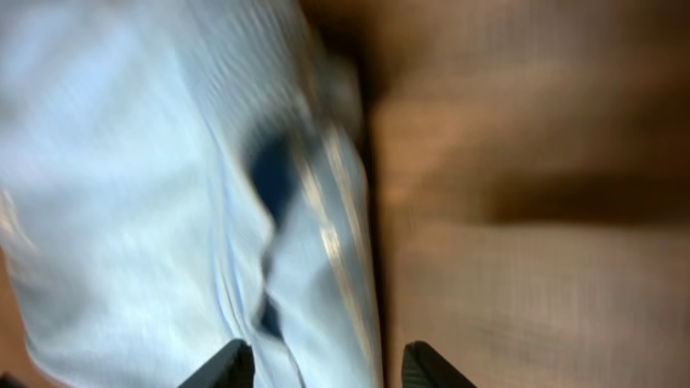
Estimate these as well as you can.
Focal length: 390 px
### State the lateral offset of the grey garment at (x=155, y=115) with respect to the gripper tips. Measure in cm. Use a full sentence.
The arm's lateral step to align the jaws with the grey garment at (x=155, y=115) is 5.6 cm to the left.

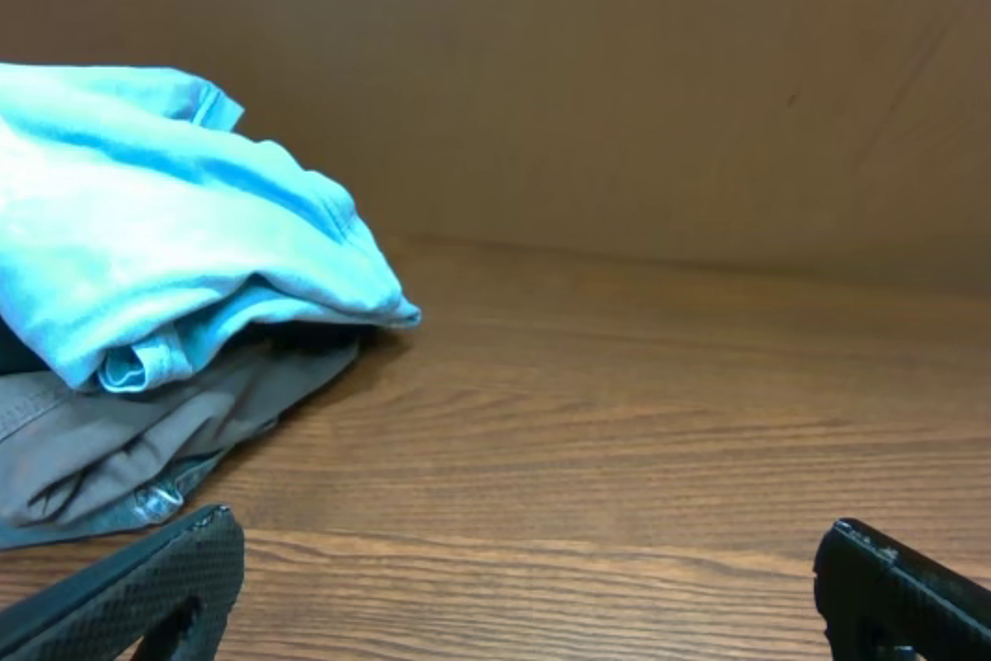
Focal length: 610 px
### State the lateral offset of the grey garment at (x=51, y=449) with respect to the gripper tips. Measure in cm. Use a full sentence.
The arm's lateral step to align the jaws with the grey garment at (x=51, y=449) is 18.5 cm to the left.

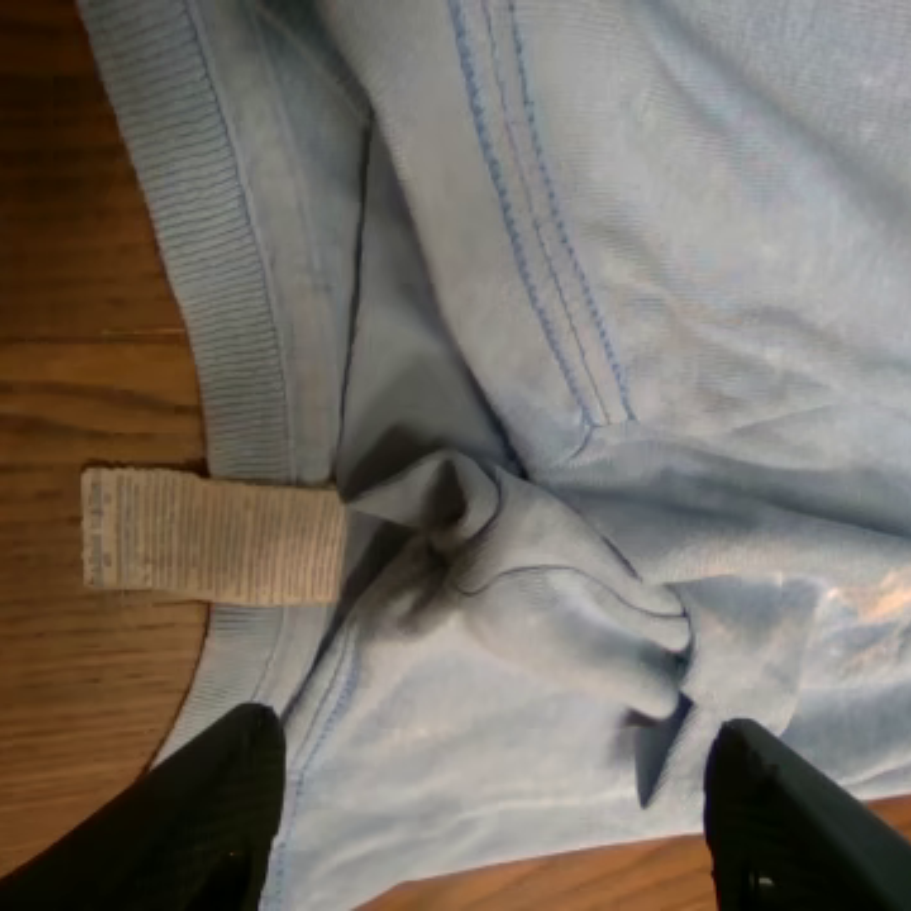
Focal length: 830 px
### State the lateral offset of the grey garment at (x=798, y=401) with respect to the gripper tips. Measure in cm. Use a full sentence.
The arm's lateral step to align the jaws with the grey garment at (x=798, y=401) is 6.5 cm to the right.

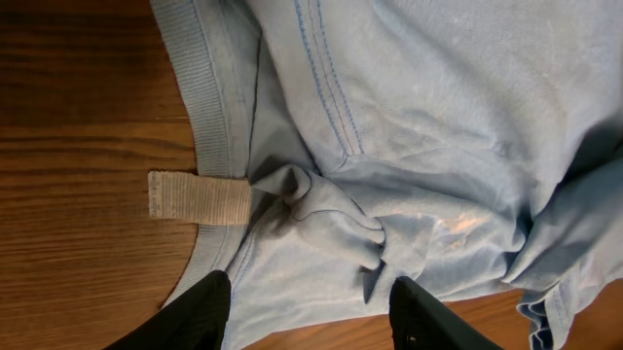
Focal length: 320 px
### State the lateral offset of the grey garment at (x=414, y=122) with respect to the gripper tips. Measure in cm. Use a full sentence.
The arm's lateral step to align the jaws with the grey garment at (x=414, y=122) is 5.4 cm to the right.

